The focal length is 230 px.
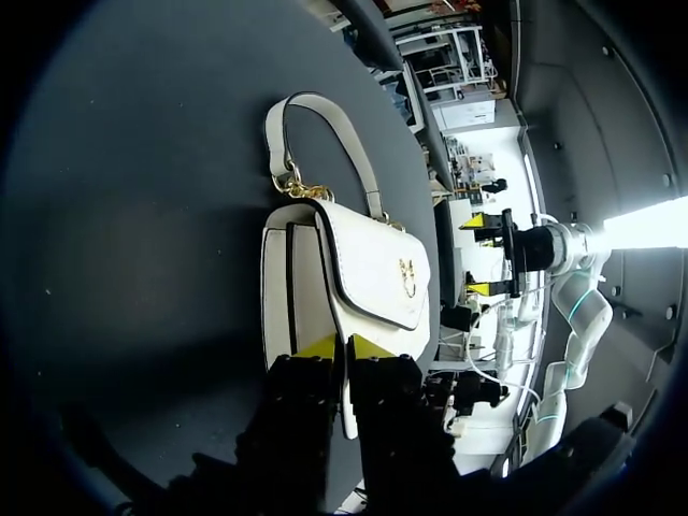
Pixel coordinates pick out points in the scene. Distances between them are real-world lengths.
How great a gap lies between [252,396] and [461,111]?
520.1 centimetres

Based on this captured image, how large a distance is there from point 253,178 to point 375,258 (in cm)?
9.1

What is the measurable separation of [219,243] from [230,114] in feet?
0.272

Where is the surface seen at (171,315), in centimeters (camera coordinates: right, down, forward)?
(-8.1, 2.8, 8.1)

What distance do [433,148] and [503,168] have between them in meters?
4.840

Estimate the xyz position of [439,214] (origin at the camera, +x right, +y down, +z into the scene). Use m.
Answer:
(0.619, -0.266, 1.374)

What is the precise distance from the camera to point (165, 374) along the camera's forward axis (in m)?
0.071

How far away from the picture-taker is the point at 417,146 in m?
0.636

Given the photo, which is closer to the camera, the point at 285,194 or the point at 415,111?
the point at 285,194

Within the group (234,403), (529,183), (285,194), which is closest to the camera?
(234,403)

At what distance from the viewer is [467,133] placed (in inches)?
169.23

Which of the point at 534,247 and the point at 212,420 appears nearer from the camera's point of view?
the point at 212,420

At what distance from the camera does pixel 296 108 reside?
0.164m

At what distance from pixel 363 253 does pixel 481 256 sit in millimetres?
5521

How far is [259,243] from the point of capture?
0.132 m

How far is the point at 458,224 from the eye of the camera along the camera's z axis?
4.585ft

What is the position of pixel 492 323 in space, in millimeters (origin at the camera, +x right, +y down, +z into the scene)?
(3444, 1563, 4277)

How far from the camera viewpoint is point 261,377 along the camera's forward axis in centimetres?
12.2

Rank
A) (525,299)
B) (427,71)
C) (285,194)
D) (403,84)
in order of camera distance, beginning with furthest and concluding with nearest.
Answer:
(427,71) → (403,84) → (525,299) → (285,194)

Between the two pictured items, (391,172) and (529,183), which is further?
(529,183)

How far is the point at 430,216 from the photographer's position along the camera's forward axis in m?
0.657

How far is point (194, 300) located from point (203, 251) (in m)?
0.026

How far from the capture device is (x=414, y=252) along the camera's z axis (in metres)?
0.202
